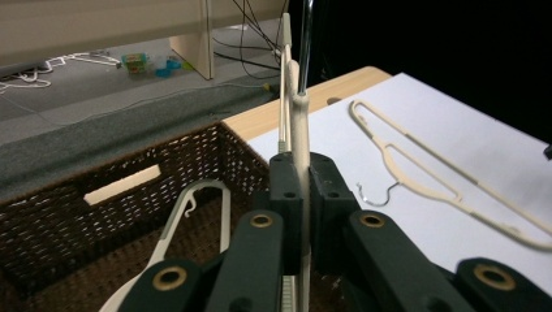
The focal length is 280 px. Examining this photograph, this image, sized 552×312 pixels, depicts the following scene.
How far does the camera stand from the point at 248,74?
1.97m

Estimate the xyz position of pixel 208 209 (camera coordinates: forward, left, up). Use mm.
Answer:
(391, 93, -74)

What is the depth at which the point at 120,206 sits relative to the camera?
329mm

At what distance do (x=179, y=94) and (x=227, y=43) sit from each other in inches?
31.62

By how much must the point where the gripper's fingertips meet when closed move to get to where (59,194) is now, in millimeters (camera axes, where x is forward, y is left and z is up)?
(162, 223, -30)

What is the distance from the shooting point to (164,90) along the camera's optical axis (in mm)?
1743

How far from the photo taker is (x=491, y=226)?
1.392 ft

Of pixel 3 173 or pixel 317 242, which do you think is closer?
pixel 317 242

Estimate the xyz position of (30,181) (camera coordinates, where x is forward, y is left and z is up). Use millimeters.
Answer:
(1173, 1028, -104)

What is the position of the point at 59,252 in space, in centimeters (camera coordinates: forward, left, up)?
(31.2, 24.2, -10.8)

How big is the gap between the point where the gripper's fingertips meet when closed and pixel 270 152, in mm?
382

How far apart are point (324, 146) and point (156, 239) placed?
12.46 inches

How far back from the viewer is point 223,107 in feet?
5.48

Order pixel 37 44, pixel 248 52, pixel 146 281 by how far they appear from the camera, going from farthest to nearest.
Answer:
1. pixel 248 52
2. pixel 37 44
3. pixel 146 281

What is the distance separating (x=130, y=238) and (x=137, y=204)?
0.05 metres

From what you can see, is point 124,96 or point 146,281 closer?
point 146,281

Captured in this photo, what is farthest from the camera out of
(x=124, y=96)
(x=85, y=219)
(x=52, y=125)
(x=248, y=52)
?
(x=248, y=52)

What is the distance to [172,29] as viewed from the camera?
1.54m

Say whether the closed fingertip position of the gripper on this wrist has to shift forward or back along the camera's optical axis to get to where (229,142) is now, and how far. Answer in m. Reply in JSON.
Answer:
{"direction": "forward", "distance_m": 0.232}

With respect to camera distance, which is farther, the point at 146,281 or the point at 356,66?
the point at 356,66

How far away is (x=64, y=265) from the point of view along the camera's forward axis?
32.1cm

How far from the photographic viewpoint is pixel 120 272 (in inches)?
12.65

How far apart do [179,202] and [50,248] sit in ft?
0.46

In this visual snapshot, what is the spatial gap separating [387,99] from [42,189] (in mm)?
641

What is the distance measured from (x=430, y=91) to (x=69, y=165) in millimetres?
1432

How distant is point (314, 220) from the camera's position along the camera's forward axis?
8.6 cm

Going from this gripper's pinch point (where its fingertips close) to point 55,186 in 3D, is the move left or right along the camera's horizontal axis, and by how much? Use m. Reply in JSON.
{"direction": "left", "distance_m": 0.221}
